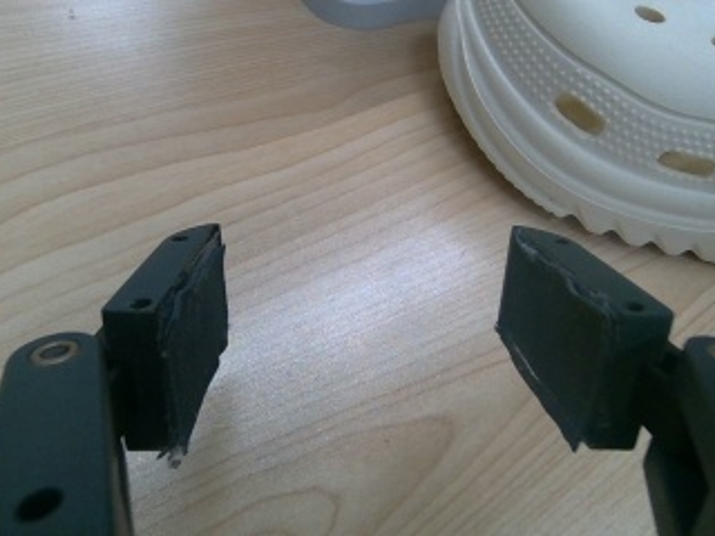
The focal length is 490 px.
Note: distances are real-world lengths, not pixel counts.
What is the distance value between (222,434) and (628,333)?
0.092m

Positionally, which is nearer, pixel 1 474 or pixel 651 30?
pixel 1 474

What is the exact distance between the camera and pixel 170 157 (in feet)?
0.534

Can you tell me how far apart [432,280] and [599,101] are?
0.082 m

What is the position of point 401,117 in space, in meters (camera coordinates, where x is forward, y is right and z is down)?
(0.200, 0.018, -0.062)

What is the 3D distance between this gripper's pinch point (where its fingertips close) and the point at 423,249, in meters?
0.061

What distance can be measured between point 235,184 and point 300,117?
0.143ft

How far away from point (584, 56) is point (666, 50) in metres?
0.023

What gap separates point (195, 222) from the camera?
0.151 m

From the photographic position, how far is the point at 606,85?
162 mm

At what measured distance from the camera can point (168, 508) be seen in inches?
4.23

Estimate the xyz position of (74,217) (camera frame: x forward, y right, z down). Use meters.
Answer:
(0.142, -0.086, -0.015)

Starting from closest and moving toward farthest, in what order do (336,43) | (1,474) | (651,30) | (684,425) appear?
(1,474)
(684,425)
(651,30)
(336,43)

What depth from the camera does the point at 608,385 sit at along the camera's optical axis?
77 millimetres

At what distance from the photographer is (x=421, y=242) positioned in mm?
166

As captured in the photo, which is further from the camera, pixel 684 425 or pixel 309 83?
pixel 309 83

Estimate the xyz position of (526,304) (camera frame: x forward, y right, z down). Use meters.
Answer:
(0.098, 0.034, 0.007)

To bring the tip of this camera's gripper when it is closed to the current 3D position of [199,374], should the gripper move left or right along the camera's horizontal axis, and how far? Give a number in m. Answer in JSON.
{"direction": "left", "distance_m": 0.029}

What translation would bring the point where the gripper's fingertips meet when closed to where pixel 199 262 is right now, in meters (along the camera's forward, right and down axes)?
(-0.020, -0.029, 0.004)

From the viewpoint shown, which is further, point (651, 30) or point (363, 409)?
point (651, 30)

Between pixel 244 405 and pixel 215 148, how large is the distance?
93mm

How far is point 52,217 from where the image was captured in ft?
0.462

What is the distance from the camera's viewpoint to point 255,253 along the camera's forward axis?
0.489 ft

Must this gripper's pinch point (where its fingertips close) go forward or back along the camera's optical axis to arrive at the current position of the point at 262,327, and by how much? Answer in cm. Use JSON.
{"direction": "forward", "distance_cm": 2.9}

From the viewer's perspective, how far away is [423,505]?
0.119 m

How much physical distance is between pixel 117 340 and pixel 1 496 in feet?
0.087

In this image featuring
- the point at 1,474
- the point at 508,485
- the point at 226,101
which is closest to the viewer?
the point at 1,474
